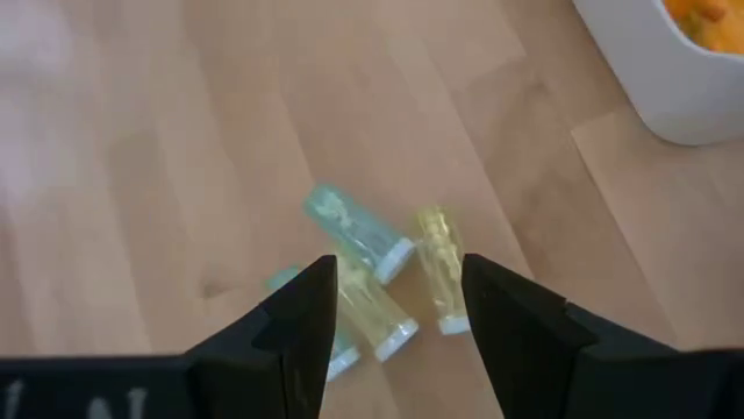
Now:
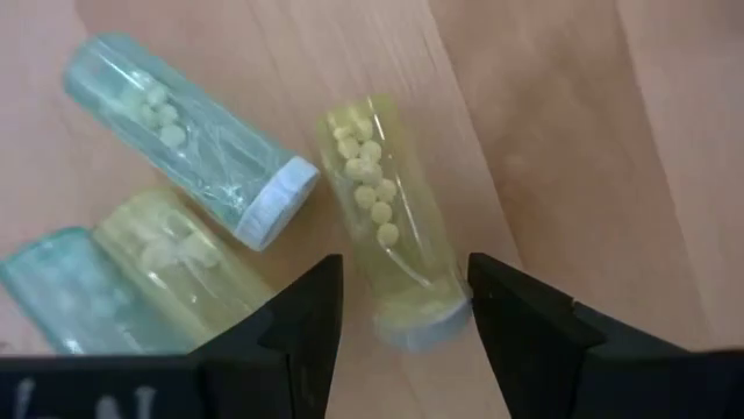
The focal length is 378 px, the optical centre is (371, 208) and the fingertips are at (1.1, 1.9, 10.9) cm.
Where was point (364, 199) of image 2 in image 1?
[441, 255]
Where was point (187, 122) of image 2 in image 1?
[352, 217]
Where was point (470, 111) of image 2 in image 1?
[502, 206]
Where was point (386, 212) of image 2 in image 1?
[453, 261]
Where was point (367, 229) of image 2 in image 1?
[444, 272]
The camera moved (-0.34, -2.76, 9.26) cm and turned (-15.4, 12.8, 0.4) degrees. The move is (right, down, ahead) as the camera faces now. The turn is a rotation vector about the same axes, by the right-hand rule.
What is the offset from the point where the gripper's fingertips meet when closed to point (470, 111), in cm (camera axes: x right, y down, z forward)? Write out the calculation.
Match in image 1: (502, 206)
Lens distortion: small
Corrected for the turn = (502, 206) rotated by (15.4, -12.8, -0.4) degrees = (415, 103)
Shift in x = 415 - 470 = -55 px
Pixels from centre = 415 - 371 = 44 px
Depth = (focal length × move right - pixels from centre × move ahead) / shift = (378 × (-0.34) - 44 × 9.26) / (-55) = (-128.52 - 407.44) / (-55) = -535.96 / (-55) = 9.7 cm
Right of the camera = (x - centre x) × depth / focal length = (470 - 371) × 9.7 / 378 = 2.5 cm
Down from the camera = (y - centre y) × depth / focal length = (111 - 208) × 9.7 / 378 = -2.5 cm
From the fingertips = (right, down, depth) - fingertips = (2.5, -2.5, 9.7) - (1.1, 1.9, 10.9) = (1.4, -4.4, -1.2) cm
Between the fingers? no
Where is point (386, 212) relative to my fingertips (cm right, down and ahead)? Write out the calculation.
Match in image 1: (453, 261)
Lens distortion: small
Corrected for the turn = (453, 261) rotated by (15.4, -12.8, -0.4) degrees = (367, 158)
Shift in y = 158 - 212 = -54 px
Pixels from centre = 158 - 208 = -50 px
Depth = (focal length × move down - pixels from centre × move ahead) / shift = (378 × (-2.76) - (-50) × 9.26) / (-54) = (-1043.28 - (-463)) / (-54) = -580.28 / (-54) = 10.7 cm
Right of the camera = (x - centre x) × depth / focal length = (386 - 371) × 10.7 / 378 = 0.4 cm
Down from the camera = (y - centre y) × depth / focal length = (212 - 208) × 10.7 / 378 = 0.1 cm
From the fingertips = (right, down, depth) - fingertips = (0.4, 0.1, 10.7) - (1.1, 1.9, 10.9) = (-0.7, -1.8, -0.2) cm
Between the fingers? maybe
